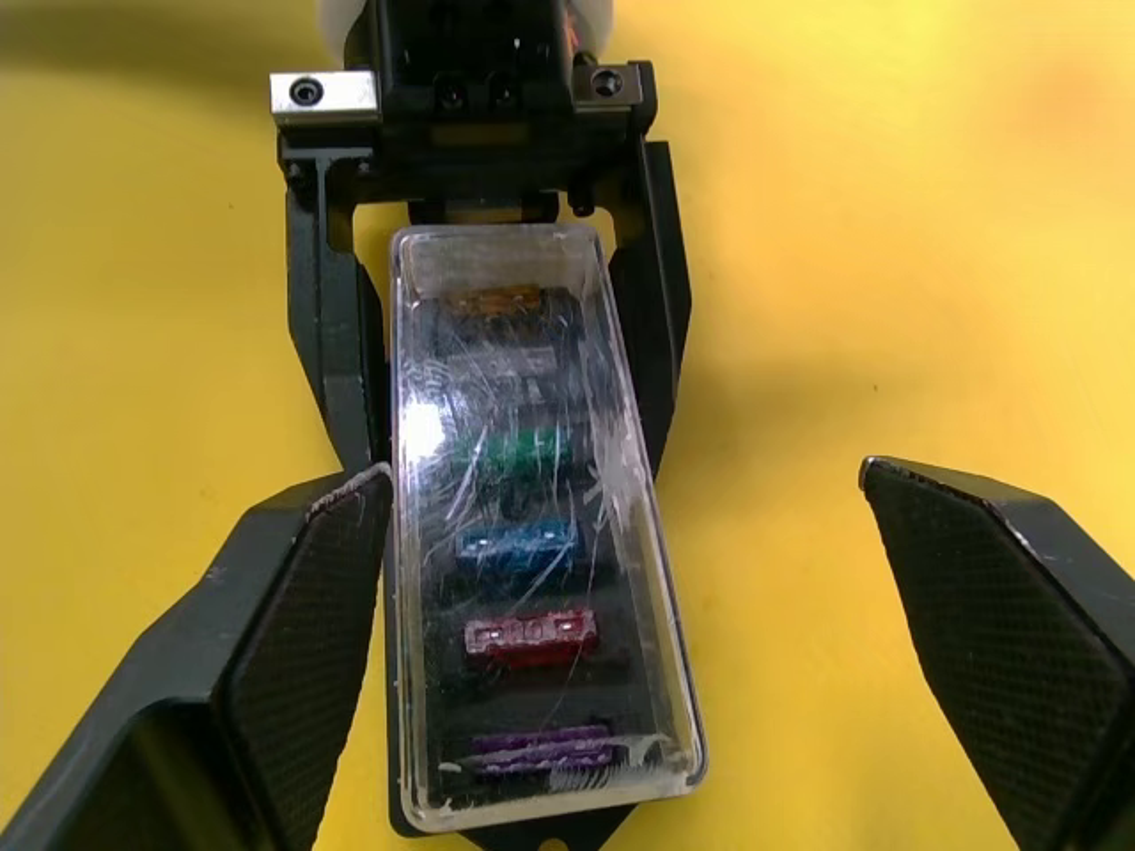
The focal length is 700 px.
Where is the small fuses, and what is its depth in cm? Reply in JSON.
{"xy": [525, 632], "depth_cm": 10.9}
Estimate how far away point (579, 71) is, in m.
0.133
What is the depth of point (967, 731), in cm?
8.0
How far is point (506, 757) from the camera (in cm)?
9.9
